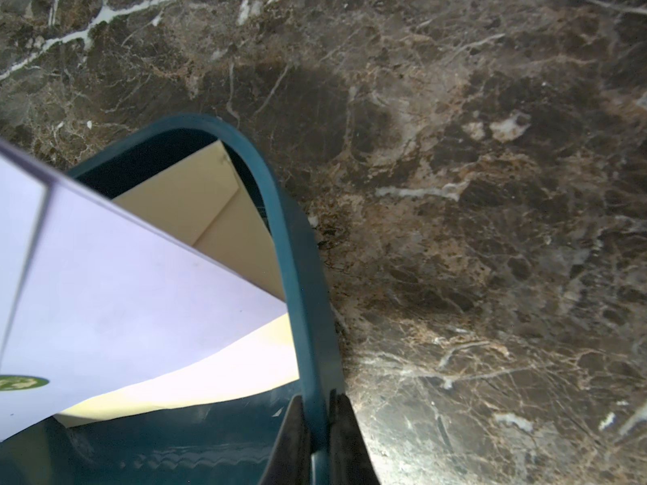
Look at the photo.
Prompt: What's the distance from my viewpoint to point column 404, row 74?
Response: The depth is 155 mm.

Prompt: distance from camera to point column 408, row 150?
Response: The camera is 152 mm from point column 408, row 150.

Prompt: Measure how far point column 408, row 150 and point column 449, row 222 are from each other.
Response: My estimate is 43 mm.

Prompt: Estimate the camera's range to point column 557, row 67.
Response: 136 mm or so.

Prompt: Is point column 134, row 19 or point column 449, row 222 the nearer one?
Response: The closer one is point column 449, row 222.

